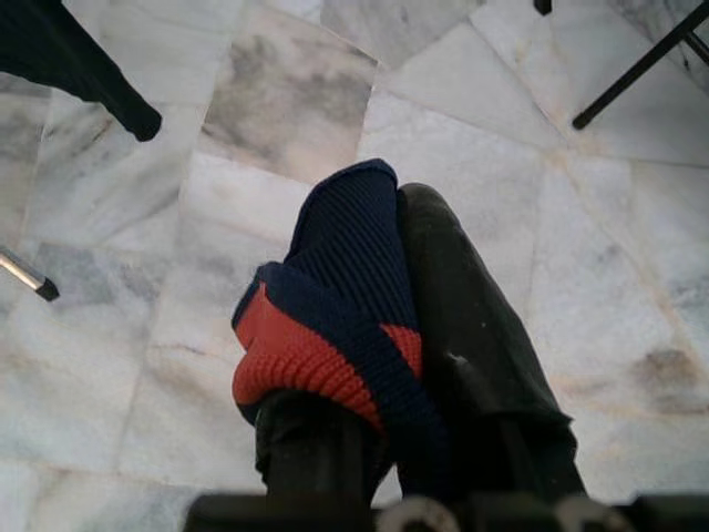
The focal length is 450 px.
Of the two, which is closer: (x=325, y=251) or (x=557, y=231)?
(x=325, y=251)

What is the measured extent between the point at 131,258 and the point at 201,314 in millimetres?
176

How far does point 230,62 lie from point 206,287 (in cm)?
47.3

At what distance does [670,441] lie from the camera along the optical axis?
2.109 feet

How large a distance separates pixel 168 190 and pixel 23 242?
0.954 ft

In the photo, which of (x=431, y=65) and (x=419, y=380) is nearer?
(x=419, y=380)

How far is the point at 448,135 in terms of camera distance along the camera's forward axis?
2.690ft

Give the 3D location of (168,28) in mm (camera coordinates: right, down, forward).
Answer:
(-400, -496, 955)

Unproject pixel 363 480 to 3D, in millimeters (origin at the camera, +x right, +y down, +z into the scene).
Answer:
(1, 33, 67)

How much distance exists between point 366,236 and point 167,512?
77.3 cm

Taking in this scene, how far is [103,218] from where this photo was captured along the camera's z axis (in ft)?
2.734

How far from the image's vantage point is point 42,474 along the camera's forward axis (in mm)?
703

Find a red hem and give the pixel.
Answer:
(300,355)

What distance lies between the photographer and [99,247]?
816mm

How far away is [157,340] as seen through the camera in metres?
0.752

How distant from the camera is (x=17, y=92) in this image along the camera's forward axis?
94.8cm

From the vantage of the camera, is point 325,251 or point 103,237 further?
point 103,237

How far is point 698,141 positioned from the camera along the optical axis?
31.03 inches
